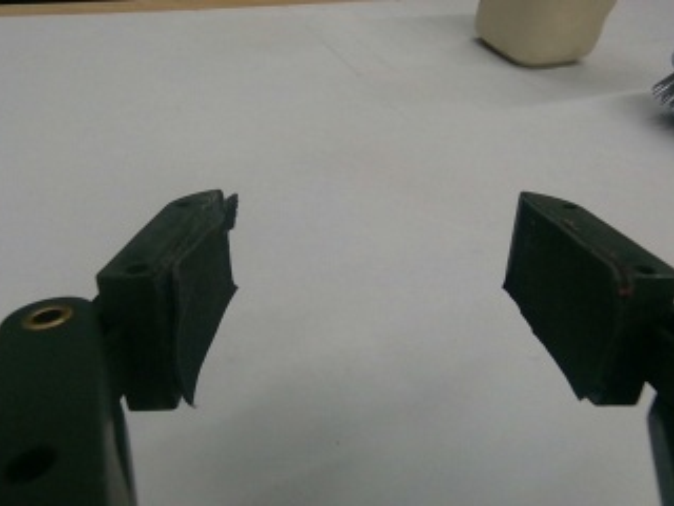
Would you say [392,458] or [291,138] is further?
[291,138]

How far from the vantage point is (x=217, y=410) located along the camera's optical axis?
5.38 inches

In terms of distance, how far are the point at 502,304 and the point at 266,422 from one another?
10.0 cm

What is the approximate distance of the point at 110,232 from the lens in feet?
0.614

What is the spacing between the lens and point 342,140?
25.4 centimetres

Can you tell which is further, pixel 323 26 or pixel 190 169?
pixel 323 26

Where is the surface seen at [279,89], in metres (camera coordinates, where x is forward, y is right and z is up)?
(0.293, -0.037, 0.105)

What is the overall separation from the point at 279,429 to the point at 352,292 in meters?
0.060

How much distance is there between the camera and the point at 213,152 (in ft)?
0.769

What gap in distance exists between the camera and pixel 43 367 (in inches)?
2.42

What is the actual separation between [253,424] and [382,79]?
0.257 metres

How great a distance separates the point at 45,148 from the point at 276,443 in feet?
0.620

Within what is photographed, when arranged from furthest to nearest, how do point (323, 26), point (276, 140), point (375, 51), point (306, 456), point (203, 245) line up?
point (323, 26)
point (375, 51)
point (276, 140)
point (306, 456)
point (203, 245)

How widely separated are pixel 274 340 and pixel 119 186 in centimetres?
11.2

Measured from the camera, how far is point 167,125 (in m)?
0.251

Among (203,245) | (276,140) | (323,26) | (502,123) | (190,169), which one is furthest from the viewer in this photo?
(323,26)

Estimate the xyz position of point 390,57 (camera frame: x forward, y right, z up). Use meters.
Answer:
(0.347, 0.041, 0.149)

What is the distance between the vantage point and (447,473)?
129mm

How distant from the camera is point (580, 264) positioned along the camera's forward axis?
3.26 inches

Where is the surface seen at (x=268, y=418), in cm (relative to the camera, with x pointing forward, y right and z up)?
(13.6, -2.0, -4.9)

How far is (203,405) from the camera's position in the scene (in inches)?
5.41

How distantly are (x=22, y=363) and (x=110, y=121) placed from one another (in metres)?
0.220

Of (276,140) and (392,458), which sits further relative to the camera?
(276,140)
